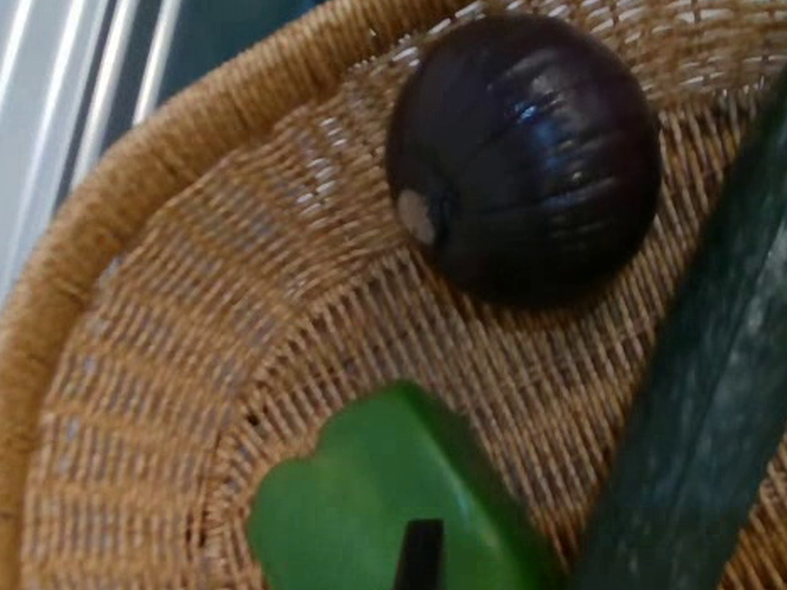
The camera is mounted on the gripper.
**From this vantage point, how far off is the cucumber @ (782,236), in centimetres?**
about 25.1 centimetres

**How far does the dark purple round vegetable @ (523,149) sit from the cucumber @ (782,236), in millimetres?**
about 67 millimetres

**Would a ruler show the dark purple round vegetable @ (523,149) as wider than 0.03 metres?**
yes

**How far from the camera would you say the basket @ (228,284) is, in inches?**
about 13.2 inches

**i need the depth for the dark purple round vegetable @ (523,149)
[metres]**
about 0.252 metres

